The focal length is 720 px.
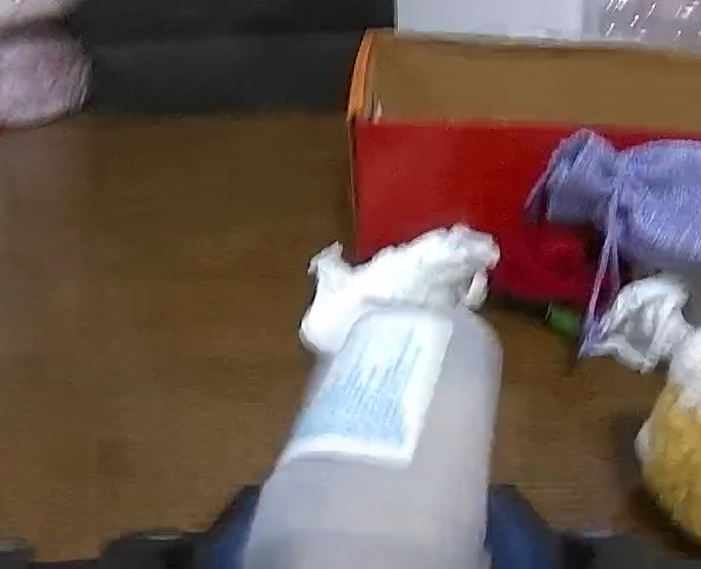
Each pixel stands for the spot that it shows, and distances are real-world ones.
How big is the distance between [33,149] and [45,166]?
55 mm

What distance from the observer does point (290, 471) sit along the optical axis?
12.8 centimetres

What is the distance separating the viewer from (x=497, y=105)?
1.690 ft

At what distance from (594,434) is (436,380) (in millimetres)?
109

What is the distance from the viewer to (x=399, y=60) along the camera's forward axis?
1.650ft

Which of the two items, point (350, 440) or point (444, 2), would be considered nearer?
point (350, 440)

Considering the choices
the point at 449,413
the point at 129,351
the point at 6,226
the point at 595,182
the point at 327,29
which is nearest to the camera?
the point at 449,413

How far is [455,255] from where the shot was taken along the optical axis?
25.3 cm

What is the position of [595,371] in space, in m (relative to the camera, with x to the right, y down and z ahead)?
(0.092, 0.032, 0.259)

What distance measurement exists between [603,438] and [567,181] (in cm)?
9.4

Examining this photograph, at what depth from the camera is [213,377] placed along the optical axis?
0.864ft

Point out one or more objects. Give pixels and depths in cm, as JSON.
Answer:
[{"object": "red box", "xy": [432, 178], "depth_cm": 31.2}, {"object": "translucent bottle", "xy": [384, 498], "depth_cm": 11.9}]

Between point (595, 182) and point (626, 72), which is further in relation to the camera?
point (626, 72)

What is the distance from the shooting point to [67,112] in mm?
608

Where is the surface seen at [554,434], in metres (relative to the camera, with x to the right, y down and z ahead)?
(0.068, 0.049, 0.230)

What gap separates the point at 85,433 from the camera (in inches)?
9.32

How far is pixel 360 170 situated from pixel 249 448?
136 millimetres

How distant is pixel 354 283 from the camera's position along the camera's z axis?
264 mm
